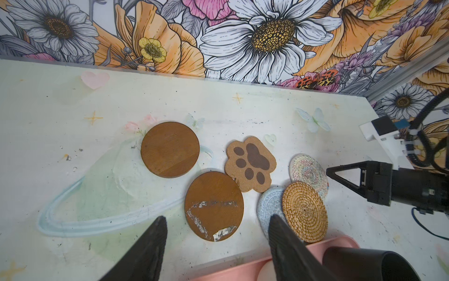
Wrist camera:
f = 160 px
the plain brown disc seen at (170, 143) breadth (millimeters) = 108
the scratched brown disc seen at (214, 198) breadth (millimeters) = 108
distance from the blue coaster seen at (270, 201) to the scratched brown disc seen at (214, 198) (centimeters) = 11.9
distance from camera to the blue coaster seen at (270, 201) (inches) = 12.6
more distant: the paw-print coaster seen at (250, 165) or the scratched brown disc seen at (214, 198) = paw-print coaster
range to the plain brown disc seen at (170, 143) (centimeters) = 31.1
